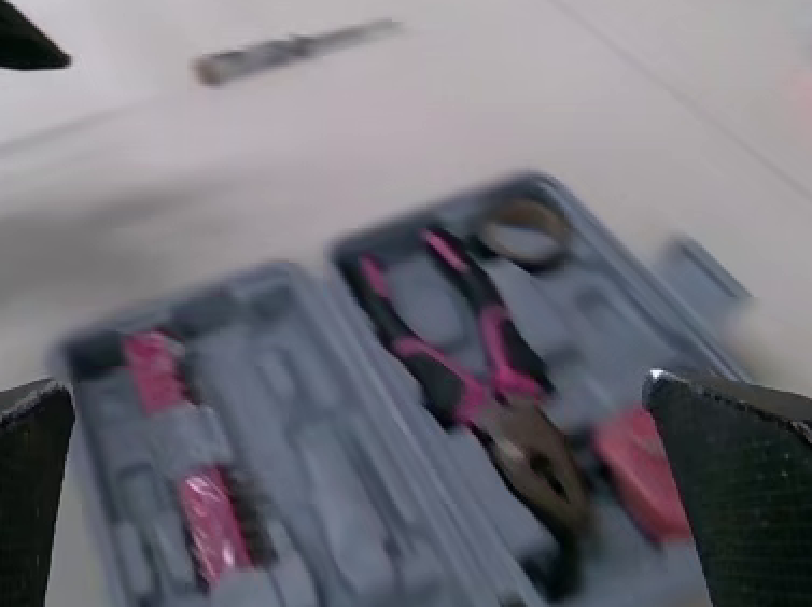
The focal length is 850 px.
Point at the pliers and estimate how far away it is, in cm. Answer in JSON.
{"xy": [500, 405], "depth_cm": 32.4}
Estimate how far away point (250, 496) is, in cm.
31.6
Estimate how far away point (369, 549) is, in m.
0.29
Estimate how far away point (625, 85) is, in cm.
47.1
